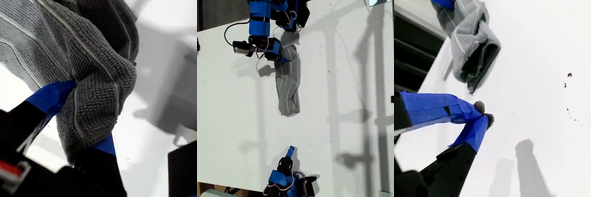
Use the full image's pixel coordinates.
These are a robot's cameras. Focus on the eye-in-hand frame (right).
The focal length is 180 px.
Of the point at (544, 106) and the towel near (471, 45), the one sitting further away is the towel near (471, 45).
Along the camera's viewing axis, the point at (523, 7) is 9.3 in out.
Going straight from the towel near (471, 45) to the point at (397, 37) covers 61.5 in.
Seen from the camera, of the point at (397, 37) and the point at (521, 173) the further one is the point at (397, 37).
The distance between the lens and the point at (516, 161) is 6.1 in.
